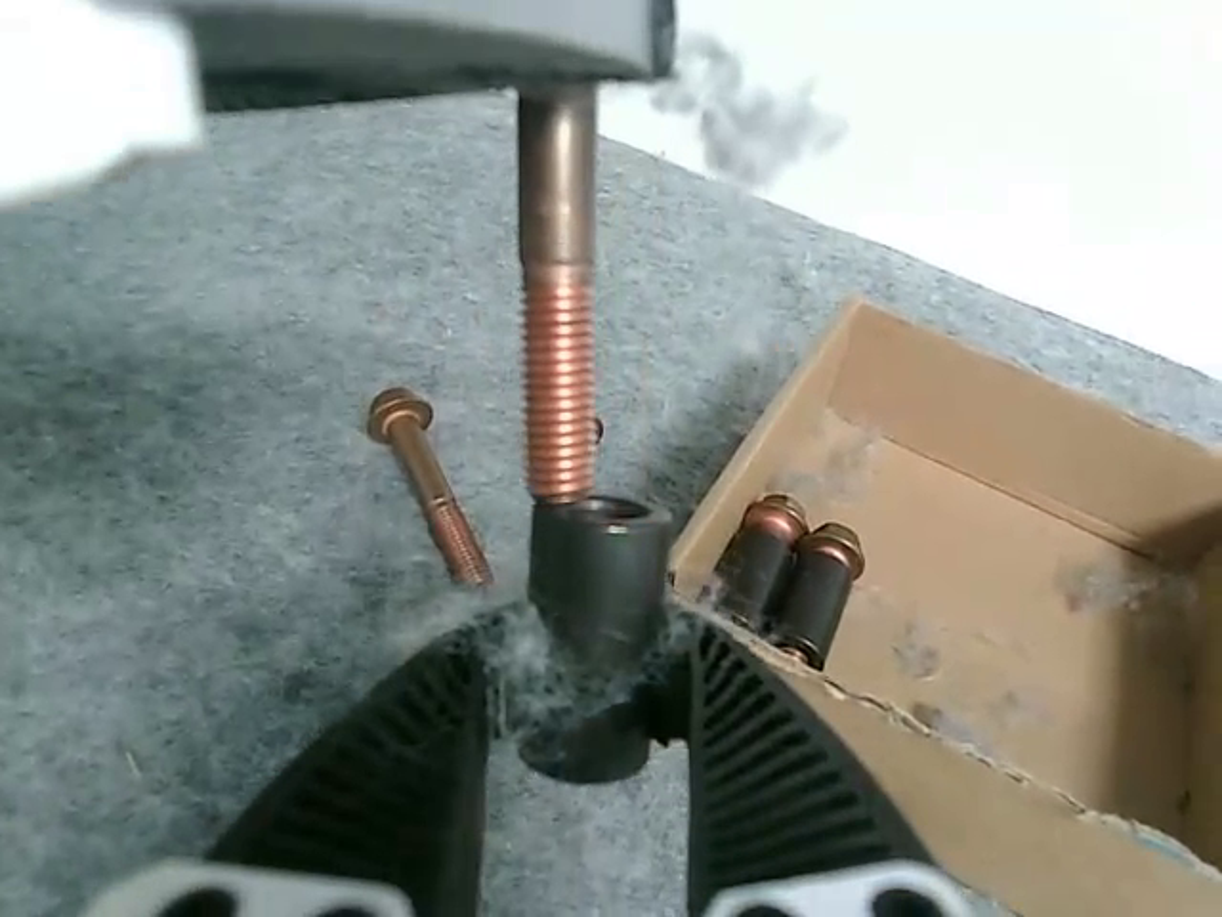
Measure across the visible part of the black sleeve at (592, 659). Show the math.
True span ≈ 3.6 cm
Opposite edges: (582, 781), (606, 498)
Apparent span = √((606 - 582)² + (781 - 498)²) = 284 px
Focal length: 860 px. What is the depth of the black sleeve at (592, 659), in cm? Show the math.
Depth = focal length · true span / apparent span = 860 · 3.6 / 284 = 10.9 cm
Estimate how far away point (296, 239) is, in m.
0.36
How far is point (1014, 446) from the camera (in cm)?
31.8
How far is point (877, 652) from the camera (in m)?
0.26
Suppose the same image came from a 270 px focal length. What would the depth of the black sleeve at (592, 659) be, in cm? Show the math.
Depth = focal length · true span / apparent span = 270 · 3.6 / 284 = 3.4 cm
